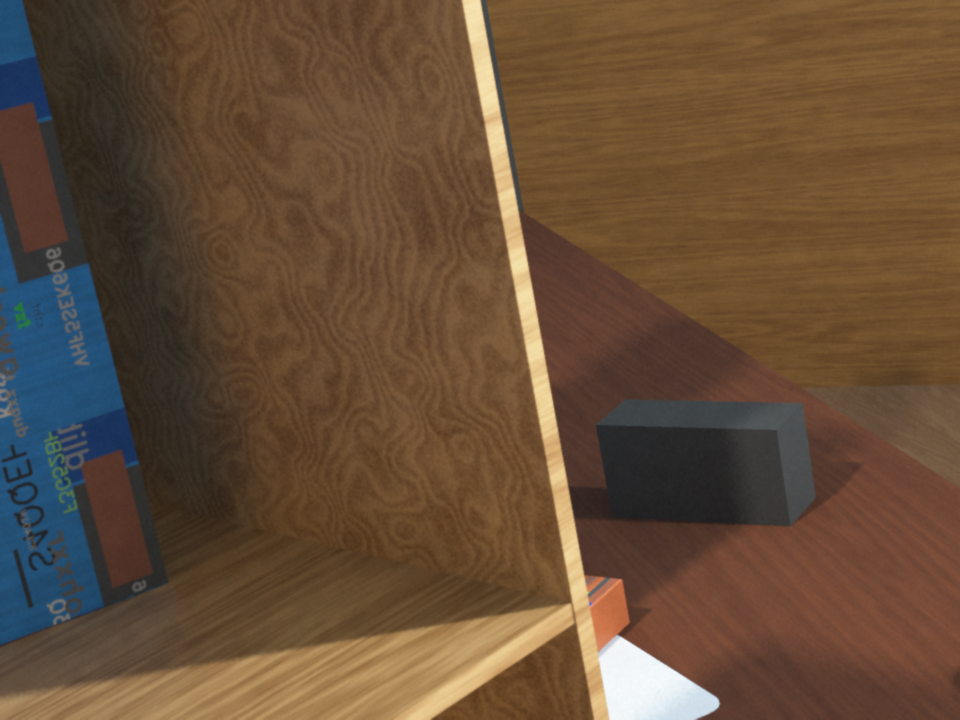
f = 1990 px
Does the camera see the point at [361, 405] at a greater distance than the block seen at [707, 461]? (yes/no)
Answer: No.
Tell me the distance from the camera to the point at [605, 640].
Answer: 1.059 m.
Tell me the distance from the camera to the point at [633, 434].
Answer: 1.196 m.
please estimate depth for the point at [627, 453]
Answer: 1.203 m.
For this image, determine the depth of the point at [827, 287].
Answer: 3.992 m.
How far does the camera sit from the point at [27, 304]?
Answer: 0.580 m.
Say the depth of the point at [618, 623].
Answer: 1.070 m.
